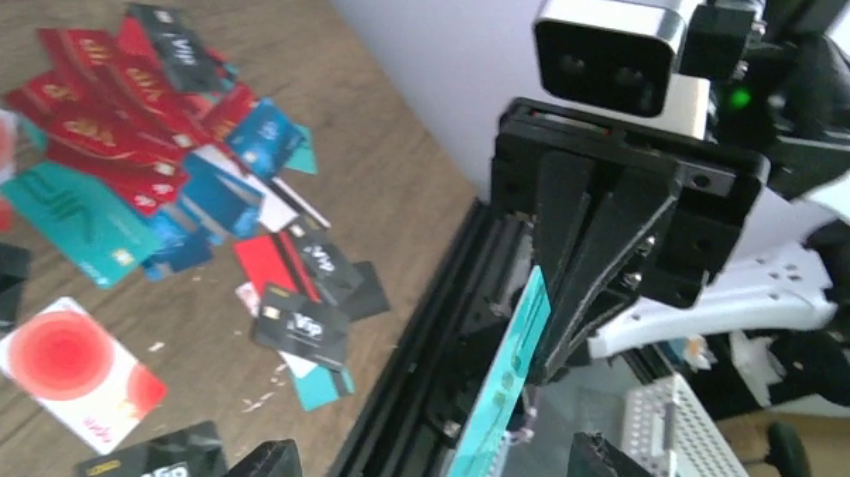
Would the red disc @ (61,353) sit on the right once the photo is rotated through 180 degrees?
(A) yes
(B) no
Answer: A
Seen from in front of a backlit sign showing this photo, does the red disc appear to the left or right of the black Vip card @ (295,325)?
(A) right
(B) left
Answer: B
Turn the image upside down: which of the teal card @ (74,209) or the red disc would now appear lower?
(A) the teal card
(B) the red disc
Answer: A
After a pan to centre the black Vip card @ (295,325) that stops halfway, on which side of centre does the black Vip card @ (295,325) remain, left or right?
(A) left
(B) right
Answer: A
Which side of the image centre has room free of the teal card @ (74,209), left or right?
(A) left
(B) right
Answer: B
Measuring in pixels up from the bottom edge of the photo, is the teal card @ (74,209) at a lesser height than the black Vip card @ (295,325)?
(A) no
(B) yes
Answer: A
